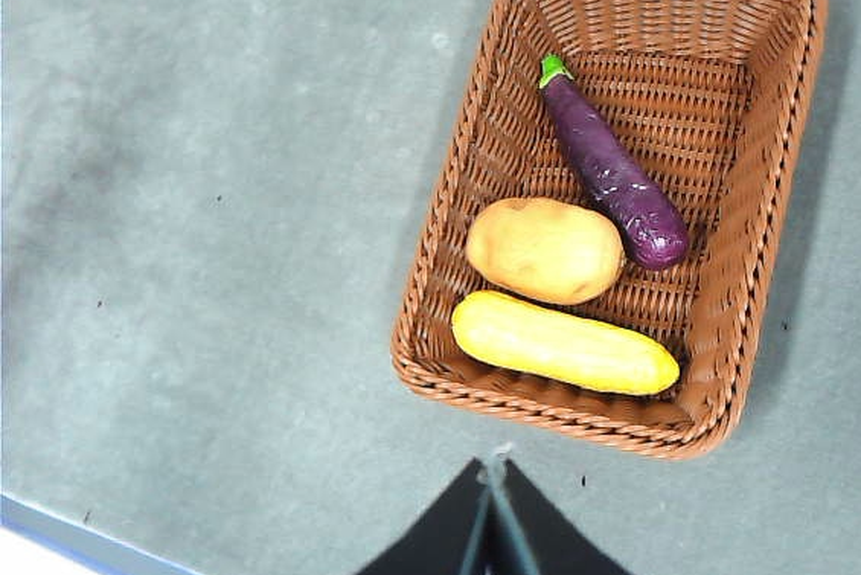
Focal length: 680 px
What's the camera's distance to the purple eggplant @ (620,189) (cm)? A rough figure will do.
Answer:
39 centimetres or so.
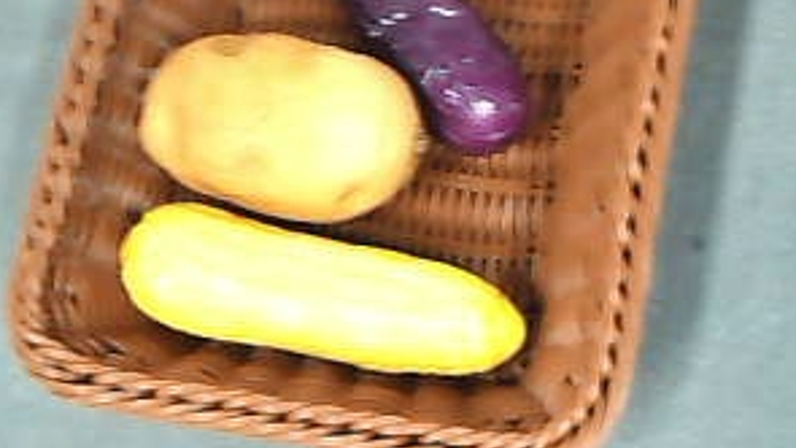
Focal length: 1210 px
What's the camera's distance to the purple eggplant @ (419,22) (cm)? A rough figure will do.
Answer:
39 centimetres or so.
